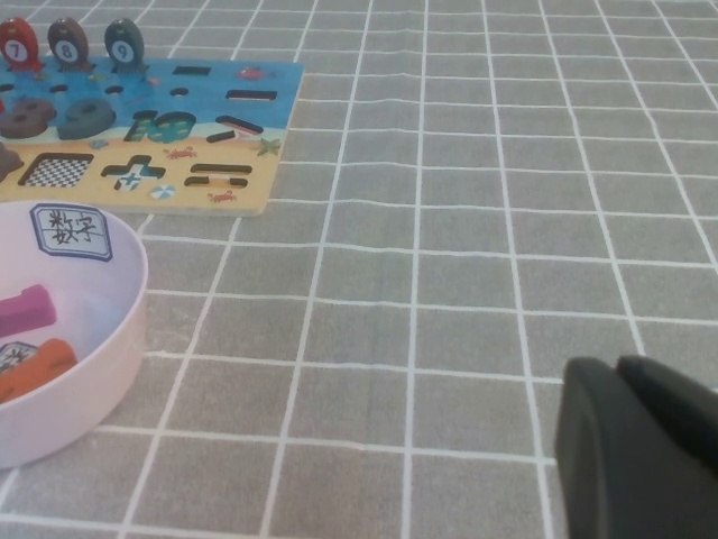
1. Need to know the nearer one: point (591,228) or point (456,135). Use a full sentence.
Of point (591,228) and point (456,135), the shallower in depth is point (591,228).
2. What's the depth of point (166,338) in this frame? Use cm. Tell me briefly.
From the lens, point (166,338) is about 31 cm away.
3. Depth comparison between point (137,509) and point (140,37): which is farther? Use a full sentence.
Between point (140,37) and point (137,509), the one that lies farther from the camera is point (140,37).
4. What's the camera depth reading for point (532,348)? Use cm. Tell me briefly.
The image puts point (532,348) at a depth of 30 cm.
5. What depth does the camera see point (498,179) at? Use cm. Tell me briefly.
The z-distance from the camera to point (498,179) is 40 cm.
